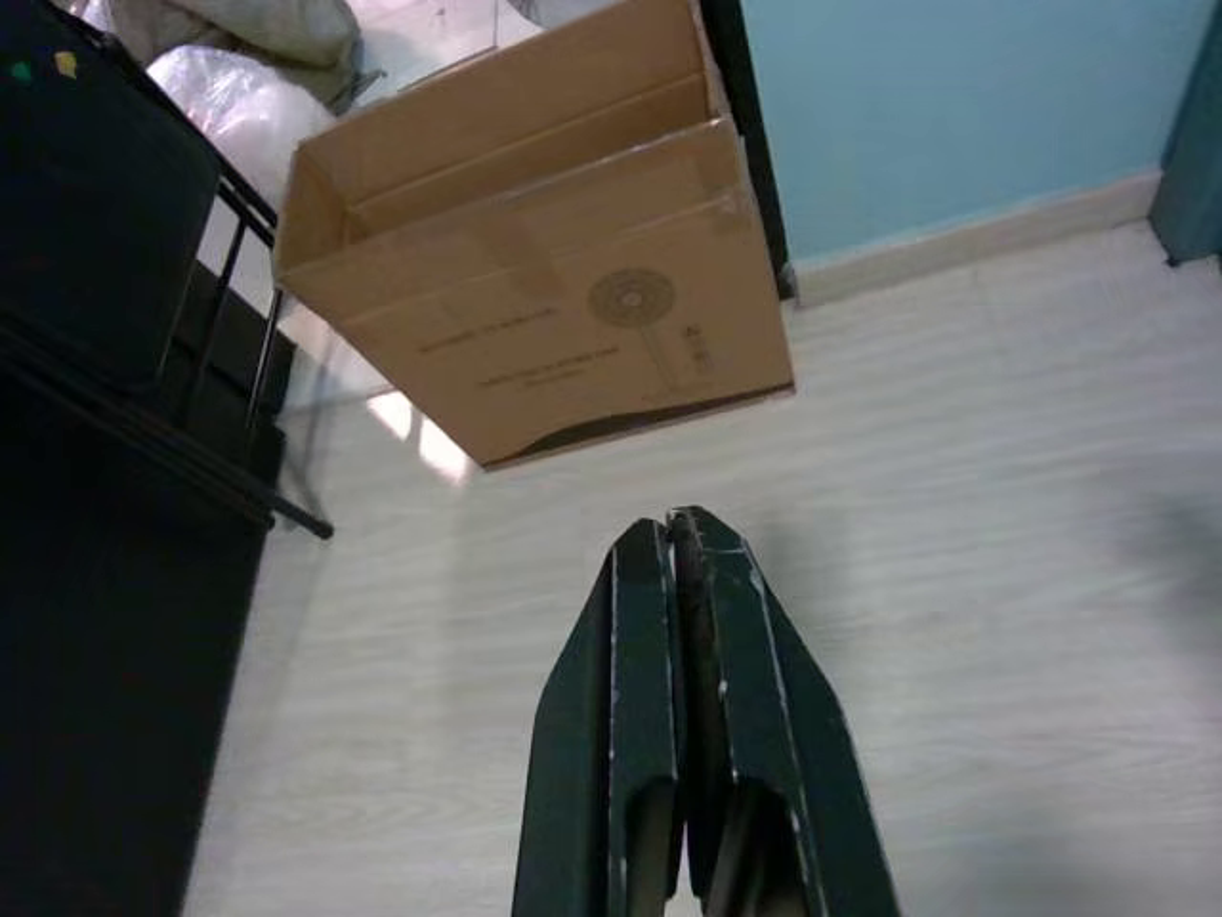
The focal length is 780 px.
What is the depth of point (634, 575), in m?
0.085
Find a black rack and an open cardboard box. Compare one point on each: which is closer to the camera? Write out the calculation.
Black rack: at (115, 384), depth ≈ 83.7 cm
Open cardboard box: at (556, 287), depth ≈ 75.3 cm
Depths: 75.3 < 83.7
Closer to the camera: open cardboard box
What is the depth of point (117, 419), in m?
0.873
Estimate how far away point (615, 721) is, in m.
0.069
